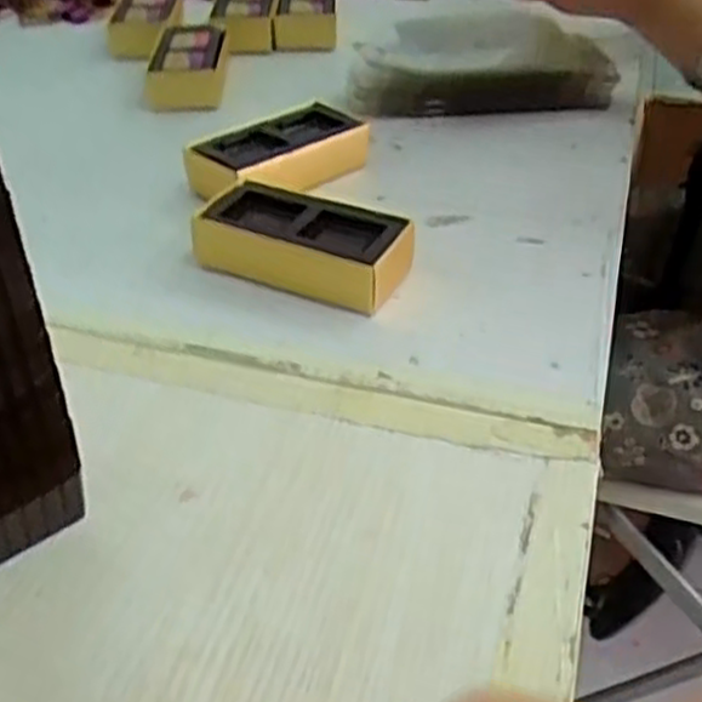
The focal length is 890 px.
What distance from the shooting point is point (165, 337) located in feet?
1.52

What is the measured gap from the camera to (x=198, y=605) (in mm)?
339

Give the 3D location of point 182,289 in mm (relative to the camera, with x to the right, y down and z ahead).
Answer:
(-95, -35, 500)

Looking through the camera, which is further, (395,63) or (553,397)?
(395,63)

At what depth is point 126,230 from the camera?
0.55m

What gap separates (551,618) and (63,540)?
7.52 inches

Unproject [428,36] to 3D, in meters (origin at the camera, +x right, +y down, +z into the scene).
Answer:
(0.062, -0.252, 0.712)

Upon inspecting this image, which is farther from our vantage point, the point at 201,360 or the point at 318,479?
the point at 201,360

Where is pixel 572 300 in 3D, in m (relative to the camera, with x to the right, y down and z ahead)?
(0.123, -0.028, 0.497)

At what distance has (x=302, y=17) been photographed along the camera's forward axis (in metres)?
0.79

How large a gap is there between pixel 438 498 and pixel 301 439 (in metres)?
0.07

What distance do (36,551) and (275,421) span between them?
0.389 feet

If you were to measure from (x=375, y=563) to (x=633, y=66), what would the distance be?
1.964ft

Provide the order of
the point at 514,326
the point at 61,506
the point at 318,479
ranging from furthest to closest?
the point at 514,326 > the point at 318,479 > the point at 61,506

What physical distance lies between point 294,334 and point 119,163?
246mm

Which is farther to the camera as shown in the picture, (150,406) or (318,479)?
(150,406)

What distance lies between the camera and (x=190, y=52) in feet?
2.36

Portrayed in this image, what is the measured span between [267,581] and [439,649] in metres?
0.07

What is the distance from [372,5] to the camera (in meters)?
0.93

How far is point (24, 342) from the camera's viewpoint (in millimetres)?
306

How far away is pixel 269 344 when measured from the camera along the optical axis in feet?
1.51

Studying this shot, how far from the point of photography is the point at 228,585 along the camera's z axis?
0.34m

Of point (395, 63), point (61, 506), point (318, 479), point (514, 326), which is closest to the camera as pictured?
point (61, 506)
